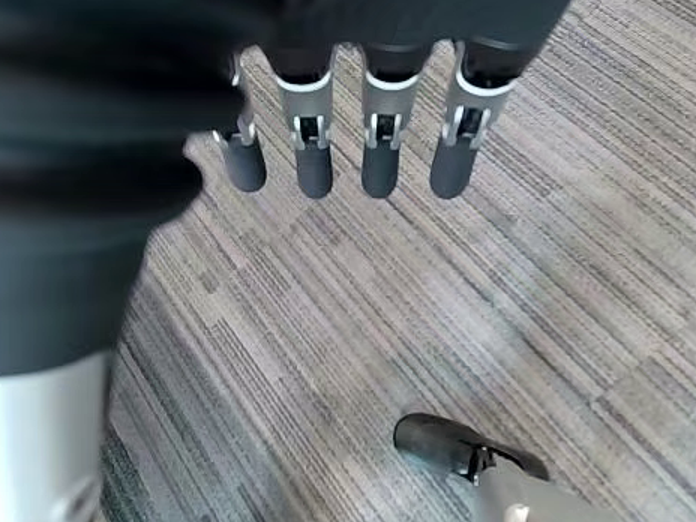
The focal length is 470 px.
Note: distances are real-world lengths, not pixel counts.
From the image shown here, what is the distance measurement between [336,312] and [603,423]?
0.336 metres

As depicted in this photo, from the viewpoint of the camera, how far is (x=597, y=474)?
1.743ft

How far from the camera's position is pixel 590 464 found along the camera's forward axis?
535 mm

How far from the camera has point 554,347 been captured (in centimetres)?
56.7

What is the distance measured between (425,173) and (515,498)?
0.447 m

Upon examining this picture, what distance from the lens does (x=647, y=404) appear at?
0.533 m

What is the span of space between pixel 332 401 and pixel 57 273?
0.590 meters

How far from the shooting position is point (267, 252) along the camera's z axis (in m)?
0.690

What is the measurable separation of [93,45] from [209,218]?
70.3 cm

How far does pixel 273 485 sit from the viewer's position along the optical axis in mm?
618

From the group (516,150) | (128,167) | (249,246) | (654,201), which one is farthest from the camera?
(249,246)

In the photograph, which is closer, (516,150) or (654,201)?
(654,201)

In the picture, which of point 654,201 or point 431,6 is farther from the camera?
point 654,201

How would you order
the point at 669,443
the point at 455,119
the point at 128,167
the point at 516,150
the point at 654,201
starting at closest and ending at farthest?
the point at 128,167 → the point at 455,119 → the point at 669,443 → the point at 654,201 → the point at 516,150

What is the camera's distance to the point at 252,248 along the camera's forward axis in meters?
0.698

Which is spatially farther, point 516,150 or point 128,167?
point 516,150

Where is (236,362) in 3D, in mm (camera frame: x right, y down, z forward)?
(-160, 145, 667)

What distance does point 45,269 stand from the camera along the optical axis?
59mm

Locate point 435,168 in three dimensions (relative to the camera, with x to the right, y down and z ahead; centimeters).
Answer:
(3.0, -3.2, 16.5)

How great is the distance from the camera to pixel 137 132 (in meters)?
0.059

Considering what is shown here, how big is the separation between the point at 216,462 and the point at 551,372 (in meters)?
0.450

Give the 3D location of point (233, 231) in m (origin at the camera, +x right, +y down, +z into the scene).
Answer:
(-0.175, -0.045, 0.713)

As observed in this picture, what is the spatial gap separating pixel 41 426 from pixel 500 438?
0.573 meters
